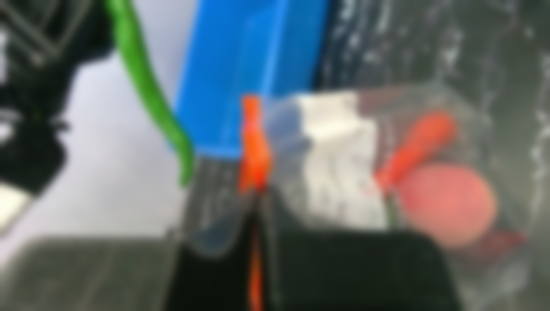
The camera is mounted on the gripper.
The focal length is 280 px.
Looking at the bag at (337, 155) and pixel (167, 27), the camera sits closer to the bag at (337, 155).
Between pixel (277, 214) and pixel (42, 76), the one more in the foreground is pixel (277, 214).
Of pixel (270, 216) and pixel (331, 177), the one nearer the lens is pixel (270, 216).
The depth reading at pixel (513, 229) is 10.3 inches.
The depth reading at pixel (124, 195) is 26.6 inches.
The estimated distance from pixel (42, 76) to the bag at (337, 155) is 11.4 inches.
